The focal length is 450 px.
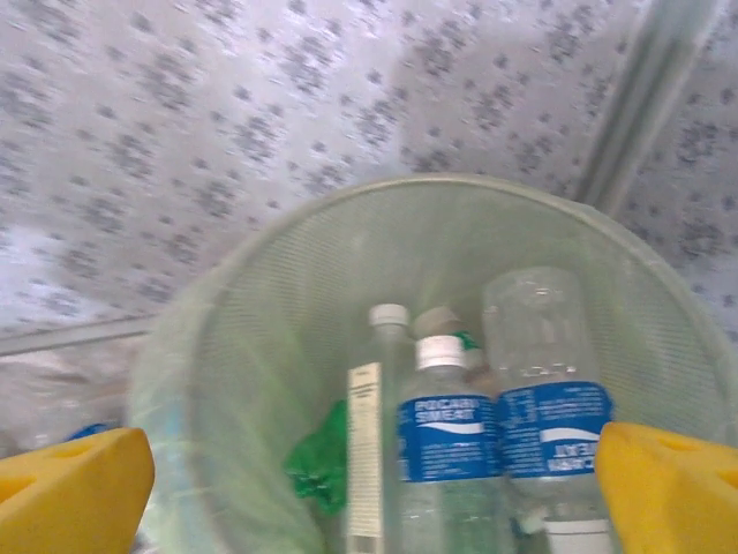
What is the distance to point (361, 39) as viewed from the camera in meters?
0.369

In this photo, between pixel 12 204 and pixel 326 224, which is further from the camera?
pixel 12 204

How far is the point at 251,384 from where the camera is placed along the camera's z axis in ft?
0.922

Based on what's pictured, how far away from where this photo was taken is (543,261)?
30.3 cm

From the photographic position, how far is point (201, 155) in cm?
42.9

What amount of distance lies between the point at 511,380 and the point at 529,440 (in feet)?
0.118

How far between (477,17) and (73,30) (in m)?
0.313

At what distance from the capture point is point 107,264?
1.701ft

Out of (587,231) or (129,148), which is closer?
(587,231)

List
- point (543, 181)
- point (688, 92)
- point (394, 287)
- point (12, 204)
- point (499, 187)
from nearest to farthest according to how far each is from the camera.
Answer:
point (499, 187) → point (394, 287) → point (688, 92) → point (12, 204) → point (543, 181)

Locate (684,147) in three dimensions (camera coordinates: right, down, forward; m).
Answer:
(0.288, -0.120, 0.409)

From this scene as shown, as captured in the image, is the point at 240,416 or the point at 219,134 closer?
the point at 240,416

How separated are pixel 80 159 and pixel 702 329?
0.491 m

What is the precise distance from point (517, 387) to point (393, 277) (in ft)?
0.421

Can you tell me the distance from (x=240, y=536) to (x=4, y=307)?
1.785 feet

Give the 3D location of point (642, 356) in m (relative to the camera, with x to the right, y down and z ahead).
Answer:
(0.155, 0.045, 0.253)

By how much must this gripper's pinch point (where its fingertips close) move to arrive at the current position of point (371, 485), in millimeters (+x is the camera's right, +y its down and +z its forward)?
(0, 100, 200)

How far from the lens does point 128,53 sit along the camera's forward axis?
347 mm

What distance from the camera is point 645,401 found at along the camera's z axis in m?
0.251

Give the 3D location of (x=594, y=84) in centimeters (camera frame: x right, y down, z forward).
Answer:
(21.9, -18.9, 43.7)

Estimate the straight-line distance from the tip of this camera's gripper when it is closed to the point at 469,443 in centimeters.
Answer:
18.0

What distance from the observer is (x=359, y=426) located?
32.3 centimetres

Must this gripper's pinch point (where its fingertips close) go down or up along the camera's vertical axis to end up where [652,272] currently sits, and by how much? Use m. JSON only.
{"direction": "up", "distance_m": 0.038}

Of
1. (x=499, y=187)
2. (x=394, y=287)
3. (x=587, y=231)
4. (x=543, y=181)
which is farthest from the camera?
(x=543, y=181)

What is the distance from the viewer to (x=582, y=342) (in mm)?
267

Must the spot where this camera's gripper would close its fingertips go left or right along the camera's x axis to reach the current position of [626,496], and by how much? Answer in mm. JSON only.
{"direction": "right", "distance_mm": 48}
